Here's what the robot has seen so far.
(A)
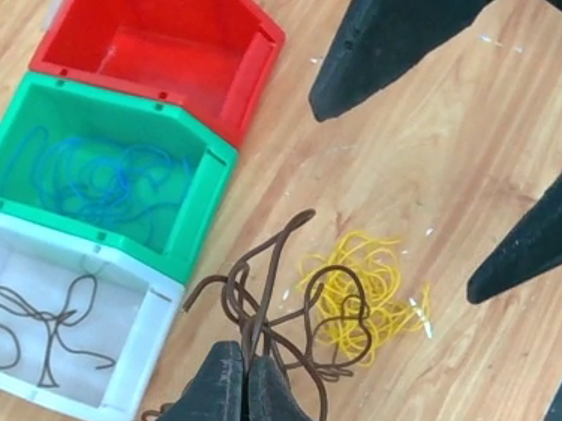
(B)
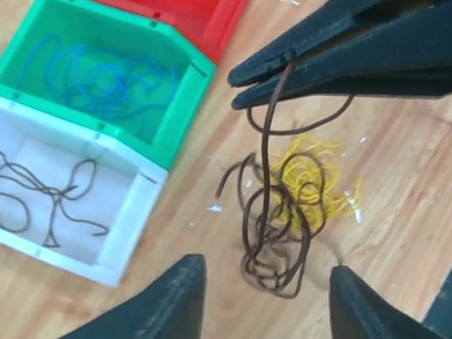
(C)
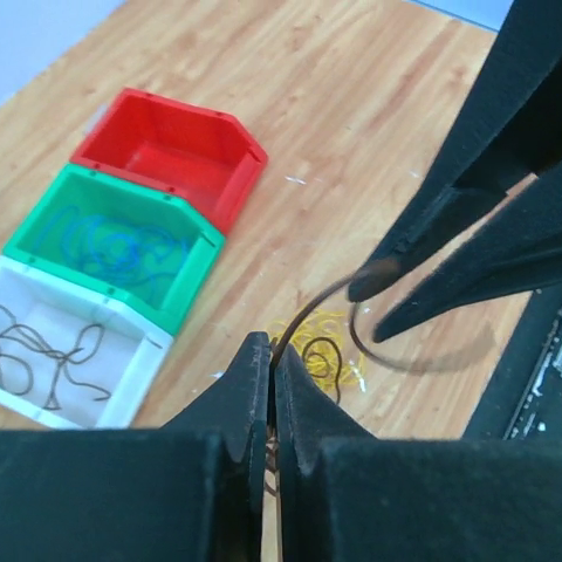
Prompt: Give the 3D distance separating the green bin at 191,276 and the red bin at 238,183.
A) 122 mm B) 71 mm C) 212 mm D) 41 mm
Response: A) 122 mm

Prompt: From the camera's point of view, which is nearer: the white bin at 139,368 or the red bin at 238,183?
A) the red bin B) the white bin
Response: B) the white bin

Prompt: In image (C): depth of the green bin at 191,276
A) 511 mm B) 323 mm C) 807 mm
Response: A) 511 mm

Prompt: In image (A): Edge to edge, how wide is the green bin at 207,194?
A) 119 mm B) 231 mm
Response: A) 119 mm

